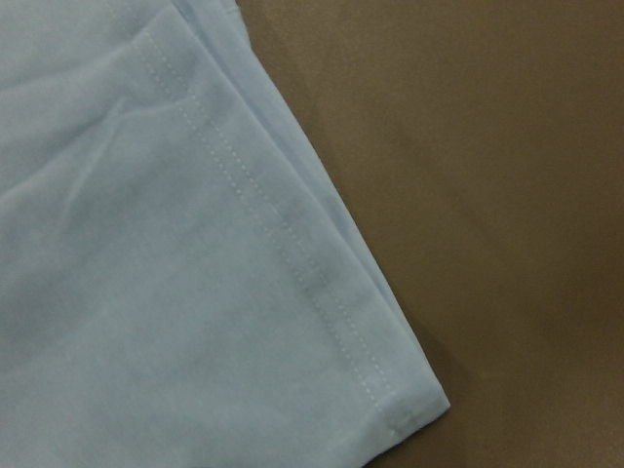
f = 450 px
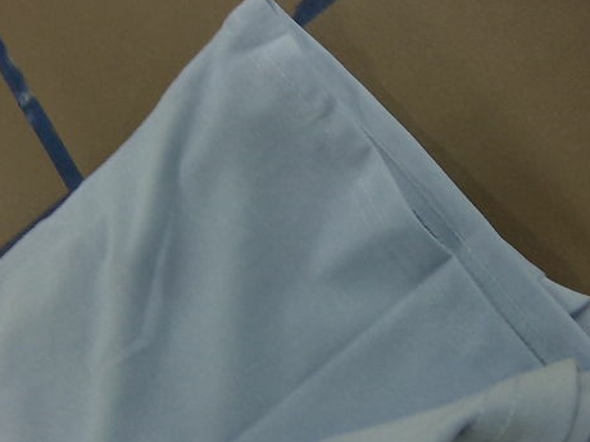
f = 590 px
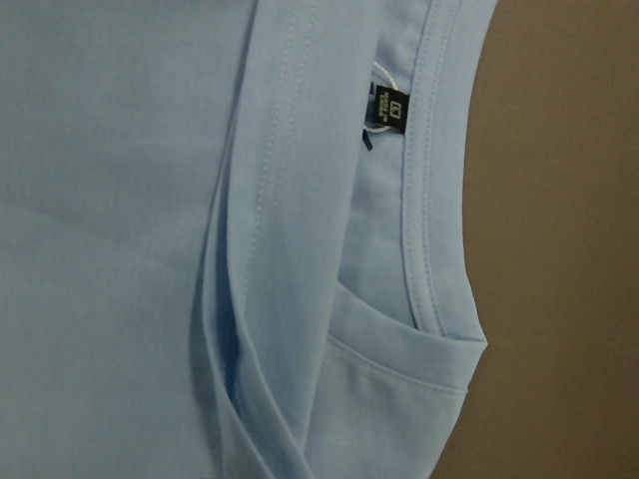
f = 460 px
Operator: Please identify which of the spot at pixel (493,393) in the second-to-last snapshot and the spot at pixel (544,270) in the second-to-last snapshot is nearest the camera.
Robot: spot at pixel (493,393) in the second-to-last snapshot
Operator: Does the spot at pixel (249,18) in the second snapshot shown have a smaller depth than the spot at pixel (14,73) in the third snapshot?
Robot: nope
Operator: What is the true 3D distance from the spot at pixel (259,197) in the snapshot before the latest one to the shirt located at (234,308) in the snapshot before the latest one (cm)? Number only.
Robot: 4.9
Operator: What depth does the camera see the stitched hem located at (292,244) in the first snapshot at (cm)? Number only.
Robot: 15.0
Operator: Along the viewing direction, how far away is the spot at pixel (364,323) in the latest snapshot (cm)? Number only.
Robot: 16.6
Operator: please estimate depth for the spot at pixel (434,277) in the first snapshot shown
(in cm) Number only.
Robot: 14.9
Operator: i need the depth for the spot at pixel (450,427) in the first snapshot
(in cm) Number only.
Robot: 14.5
